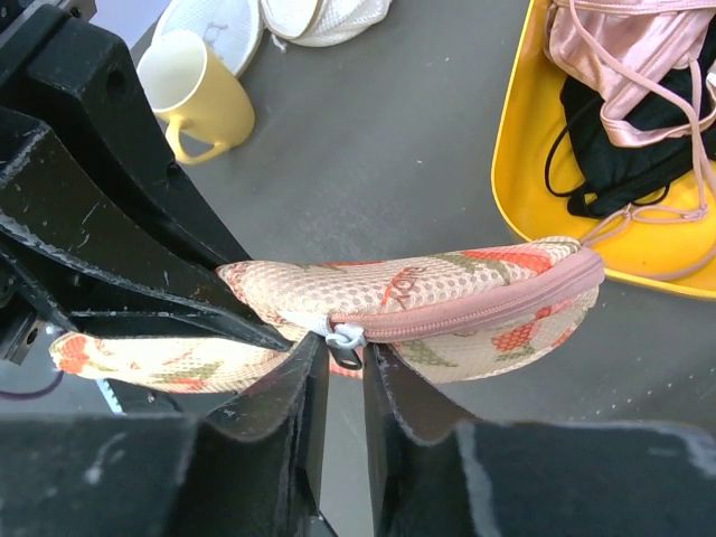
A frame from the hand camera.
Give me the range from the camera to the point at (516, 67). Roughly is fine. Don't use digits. Twenty-eight centimetres.
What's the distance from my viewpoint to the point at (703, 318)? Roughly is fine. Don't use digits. Thirty-two centimetres.
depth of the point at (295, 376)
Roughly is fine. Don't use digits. Ten centimetres.
